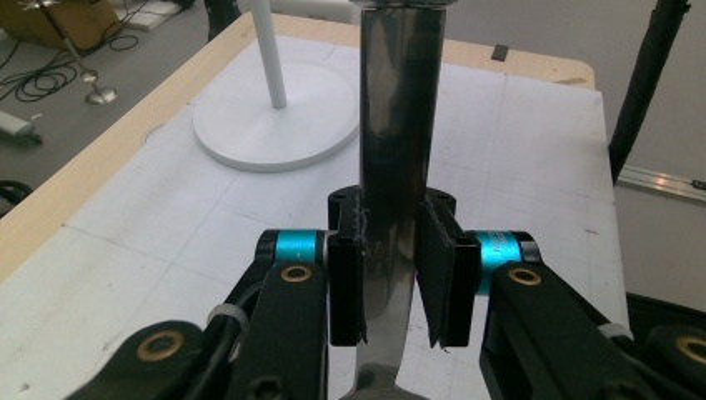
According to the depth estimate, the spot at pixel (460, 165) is 39 centimetres from the camera.
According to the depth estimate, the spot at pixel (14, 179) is 129 centimetres from the camera.
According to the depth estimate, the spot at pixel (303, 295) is 6 centimetres from the camera.
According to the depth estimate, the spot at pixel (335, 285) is 8 centimetres from the camera.
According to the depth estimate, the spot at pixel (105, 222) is 35 centimetres from the camera.
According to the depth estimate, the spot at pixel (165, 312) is 30 centimetres from the camera.
